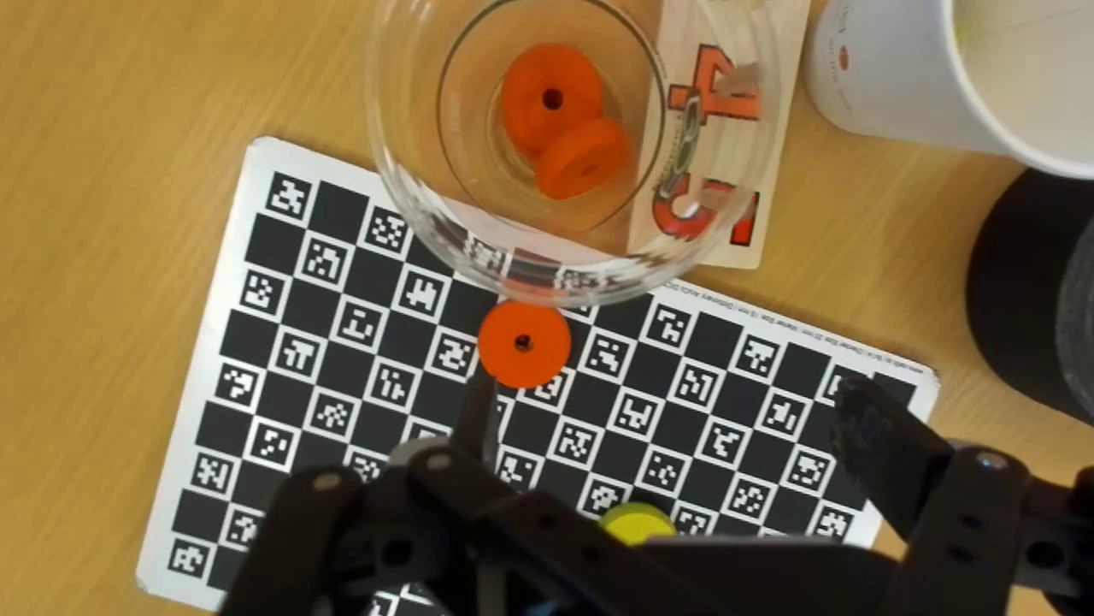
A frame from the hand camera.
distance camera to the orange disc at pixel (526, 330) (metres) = 0.245
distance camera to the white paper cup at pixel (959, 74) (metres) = 0.142
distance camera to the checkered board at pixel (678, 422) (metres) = 0.264
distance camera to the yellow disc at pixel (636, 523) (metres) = 0.259
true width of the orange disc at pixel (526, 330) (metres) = 0.036
